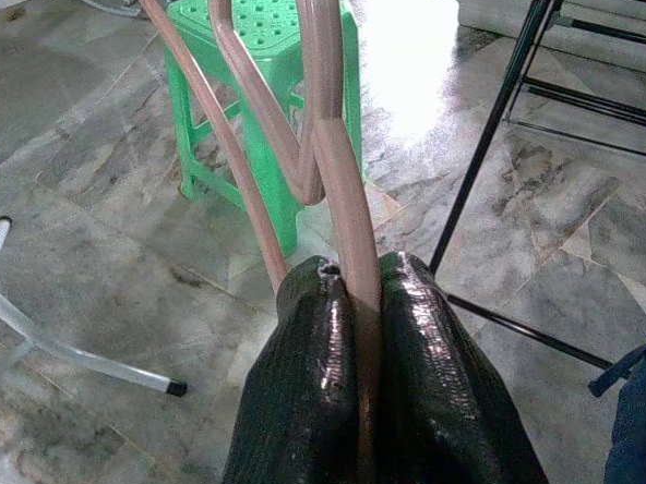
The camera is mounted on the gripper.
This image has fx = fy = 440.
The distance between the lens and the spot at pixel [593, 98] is 123.6 centimeters.
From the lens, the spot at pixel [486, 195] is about 105.3 centimeters away.
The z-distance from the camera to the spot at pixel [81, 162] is 108.5 centimeters.
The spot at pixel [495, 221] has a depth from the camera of 100.7 centimeters.
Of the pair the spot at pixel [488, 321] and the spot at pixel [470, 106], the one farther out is the spot at pixel [470, 106].
